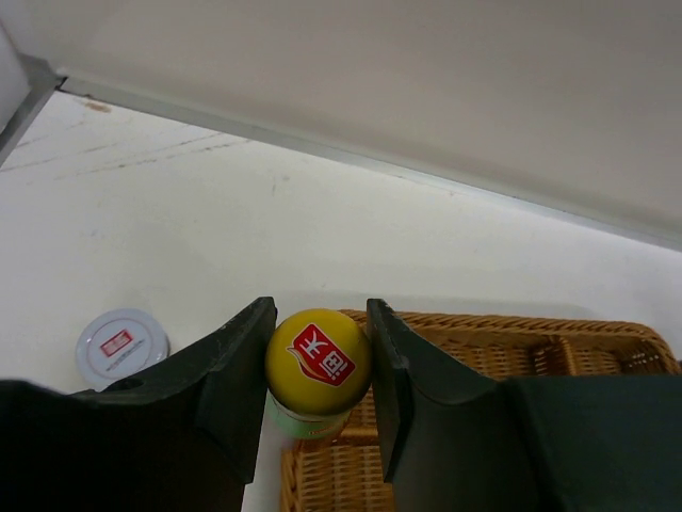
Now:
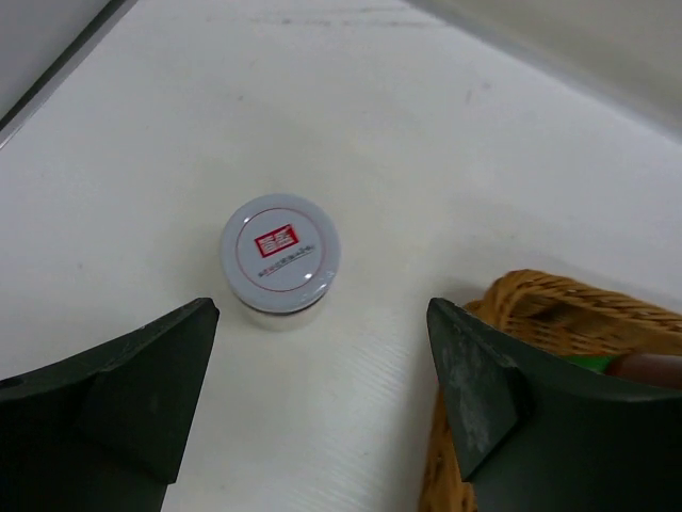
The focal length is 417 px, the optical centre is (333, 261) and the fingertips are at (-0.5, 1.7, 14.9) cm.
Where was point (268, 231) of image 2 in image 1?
[109, 338]
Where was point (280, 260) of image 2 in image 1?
[121, 356]
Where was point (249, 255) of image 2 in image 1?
[98, 358]
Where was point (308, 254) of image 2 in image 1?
[141, 346]
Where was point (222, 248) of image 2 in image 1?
[77, 358]
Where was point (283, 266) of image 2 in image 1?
[124, 359]
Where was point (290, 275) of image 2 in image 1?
[129, 364]
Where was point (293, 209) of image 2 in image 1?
[126, 318]
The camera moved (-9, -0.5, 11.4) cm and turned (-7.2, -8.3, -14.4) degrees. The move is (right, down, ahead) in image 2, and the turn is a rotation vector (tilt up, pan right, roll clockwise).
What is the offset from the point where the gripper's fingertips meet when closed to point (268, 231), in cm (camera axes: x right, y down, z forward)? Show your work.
Same point in image 1: (109, 338)
Lens distortion: small
Without the rotation = (109, 338) rotated by (7.2, 8.3, 14.4) degrees = (178, 236)
Shift in x = 178 - 268 = -90 px
Pixels from centre = 178 - 333 = -155 px
Depth = (focal length · move right - pixels from centre · move ahead) / shift = (417 · (-9) - (-155) · 11.4) / (-90) = (-3753 - (-1767)) / (-90) = -1986 / (-90) = 22.1 cm
Right of the camera = (x - centre x) · depth / focal length = (268 - 333) · 22.1 / 417 = -3.4 cm
Down from the camera = (y - centre y) · depth / focal length = (231 - 261) · 22.1 / 417 = -1.6 cm
Offset = (right, down, depth) - fingertips = (-3.4, -1.6, 22.1) - (-0.5, 1.7, 14.9) = (-2.9, -3.3, 7.2) cm
Between the fingers? no
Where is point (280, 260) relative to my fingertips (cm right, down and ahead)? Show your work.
Same point in image 1: (121, 356)
Lens distortion: small
Without the rotation = (121, 356) rotated by (7.2, 8.3, 14.4) degrees = (185, 254)
Shift in x = 185 - 280 = -95 px
Pixels from centre = 185 - 333 = -148 px
Depth = (focal length · move right - pixels from centre · move ahead) / shift = (417 · (-9) - (-148) · 11.4) / (-95) = (-3753 - (-1687.2)) / (-95) = -2065.8 / (-95) = 21.7 cm
Right of the camera = (x - centre x) · depth / focal length = (280 - 333) · 21.7 / 417 = -2.8 cm
Down from the camera = (y - centre y) · depth / focal length = (260 - 261) · 21.7 / 417 = -0.1 cm
Offset = (right, down, depth) - fingertips = (-2.8, -0.1, 21.7) - (-0.5, 1.7, 14.9) = (-2.3, -1.8, 6.8) cm
Between the fingers? no
